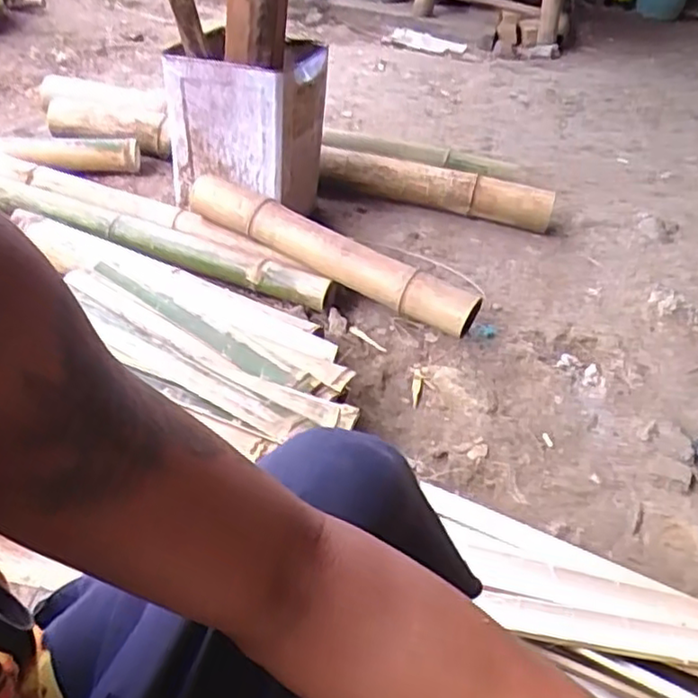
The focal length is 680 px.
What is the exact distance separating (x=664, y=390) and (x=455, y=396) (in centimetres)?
37.6

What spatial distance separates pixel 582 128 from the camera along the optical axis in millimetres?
2273

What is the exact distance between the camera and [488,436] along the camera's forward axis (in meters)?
1.023

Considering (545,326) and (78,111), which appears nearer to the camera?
(545,326)

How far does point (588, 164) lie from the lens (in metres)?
2.201

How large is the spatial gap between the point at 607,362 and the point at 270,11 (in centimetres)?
90.0

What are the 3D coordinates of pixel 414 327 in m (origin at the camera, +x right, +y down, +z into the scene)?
(0.117, -0.038, 1.210)

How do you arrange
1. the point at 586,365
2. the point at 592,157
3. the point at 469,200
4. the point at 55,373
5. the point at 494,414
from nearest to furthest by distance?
the point at 55,373
the point at 494,414
the point at 586,365
the point at 469,200
the point at 592,157

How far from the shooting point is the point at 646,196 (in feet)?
6.490

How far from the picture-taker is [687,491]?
3.265ft

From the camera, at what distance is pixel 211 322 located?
40.24 inches

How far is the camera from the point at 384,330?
1209 millimetres

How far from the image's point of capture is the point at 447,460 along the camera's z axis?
98.1 centimetres

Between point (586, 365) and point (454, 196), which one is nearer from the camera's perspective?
point (586, 365)

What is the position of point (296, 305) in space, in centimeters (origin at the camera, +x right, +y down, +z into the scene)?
(-9.6, -8.0, 124.2)

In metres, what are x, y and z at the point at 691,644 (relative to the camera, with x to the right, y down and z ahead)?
(0.377, 0.325, 0.746)

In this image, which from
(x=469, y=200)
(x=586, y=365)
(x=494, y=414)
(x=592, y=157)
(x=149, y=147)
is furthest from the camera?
(x=592, y=157)

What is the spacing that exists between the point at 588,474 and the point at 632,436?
0.408 ft

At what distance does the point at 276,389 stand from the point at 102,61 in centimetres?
209.2

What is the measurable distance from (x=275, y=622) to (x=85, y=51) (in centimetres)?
268.8

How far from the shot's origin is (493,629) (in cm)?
33.1

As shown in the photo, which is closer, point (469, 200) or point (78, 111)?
point (469, 200)

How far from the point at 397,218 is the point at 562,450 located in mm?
714
